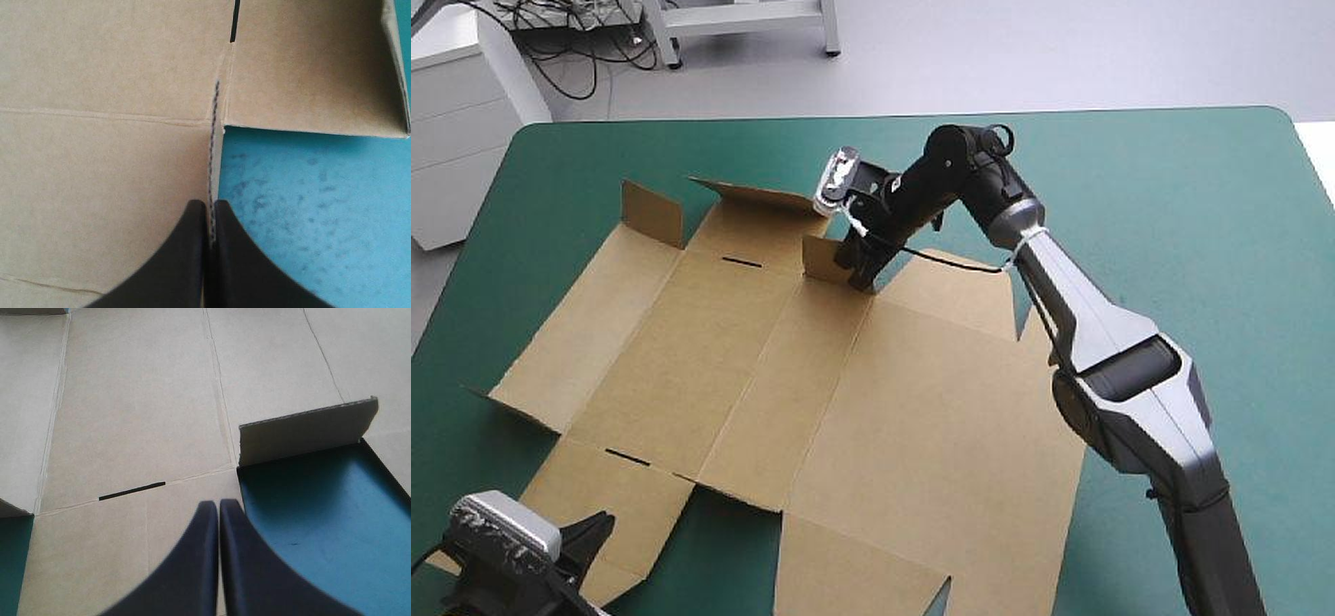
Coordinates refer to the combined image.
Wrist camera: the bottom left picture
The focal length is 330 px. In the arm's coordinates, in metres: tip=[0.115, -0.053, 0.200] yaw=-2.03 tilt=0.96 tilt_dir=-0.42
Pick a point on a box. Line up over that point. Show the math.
Box: at (135, 412)
Spot straight below the gripper: (231, 592)
Error right in the image: about -0.086 m
Error up in the image: about 0.167 m
Image right, in the arm's axes = (cos(yaw), sin(yaw)) = (cos(-2.03), sin(-2.03)) = (-0.443, -0.896)
Image up, in the arm's axes = (-sin(yaw), cos(yaw)) = (0.896, -0.443)
Move = error right * image right + error up * image up = -0.086 * (-0.443, -0.896) + 0.167 * (0.896, -0.443) = (0.188, 0.003) m
New position = tip + move = (0.115, -0.053) + (0.188, 0.003) = (0.303, -0.050) m
Distance to move = sqrt(0.188^2 + 0.003^2) = 0.188 m
Already lined up (within 0.02 m)? 0.188 >= 0.02, so no
